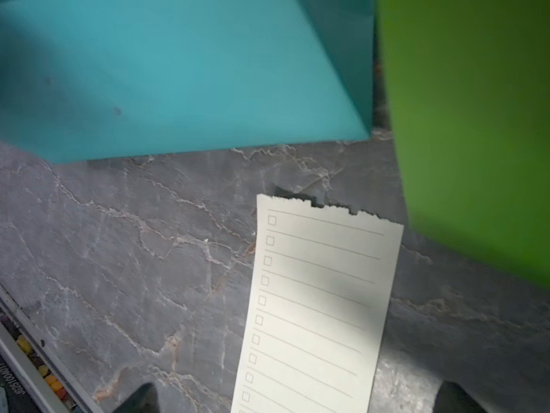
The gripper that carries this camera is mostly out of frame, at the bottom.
Along where the gripper points, the separation between its tips and the lined receipt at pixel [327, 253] is 2.6 inches.
The lateral and vertical move bringing the gripper in line with the lined receipt is 0.5 inches right and 0.4 inches up.
